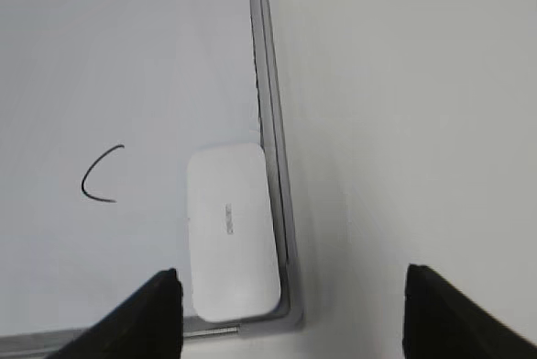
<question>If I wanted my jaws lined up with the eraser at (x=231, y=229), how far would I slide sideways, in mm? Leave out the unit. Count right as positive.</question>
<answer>-40</answer>
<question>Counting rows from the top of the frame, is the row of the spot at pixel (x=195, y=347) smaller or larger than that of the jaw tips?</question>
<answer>larger</answer>
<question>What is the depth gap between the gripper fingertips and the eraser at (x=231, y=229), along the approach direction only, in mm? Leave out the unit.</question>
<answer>191</answer>
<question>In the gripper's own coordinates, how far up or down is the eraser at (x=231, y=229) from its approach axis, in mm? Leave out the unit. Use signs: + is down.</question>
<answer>80</answer>
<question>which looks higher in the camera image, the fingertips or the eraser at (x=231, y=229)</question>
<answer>the eraser at (x=231, y=229)</answer>
